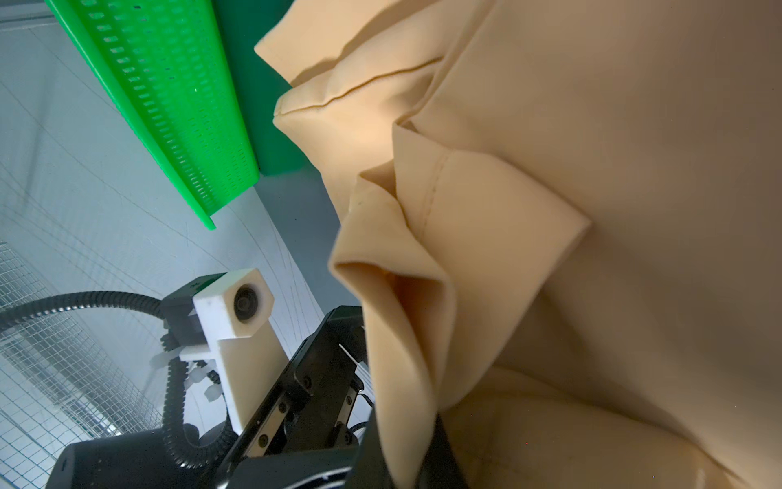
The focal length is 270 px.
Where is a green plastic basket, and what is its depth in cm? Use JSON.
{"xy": [150, 46], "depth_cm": 20.5}
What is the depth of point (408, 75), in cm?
9.6
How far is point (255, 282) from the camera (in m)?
0.162
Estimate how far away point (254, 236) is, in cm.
58.0
